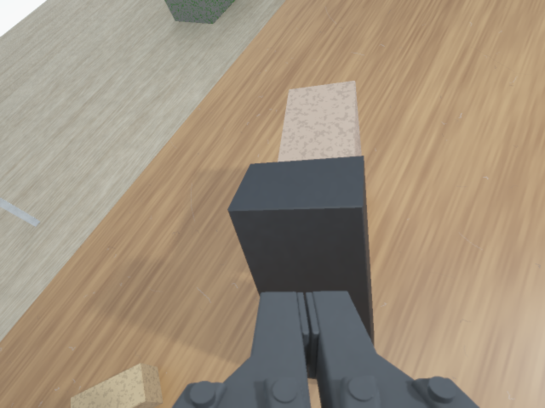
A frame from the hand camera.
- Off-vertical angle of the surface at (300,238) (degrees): 20
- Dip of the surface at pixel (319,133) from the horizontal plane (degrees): 0
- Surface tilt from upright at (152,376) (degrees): 0
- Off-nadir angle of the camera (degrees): 36
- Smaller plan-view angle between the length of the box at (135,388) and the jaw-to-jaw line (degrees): 21
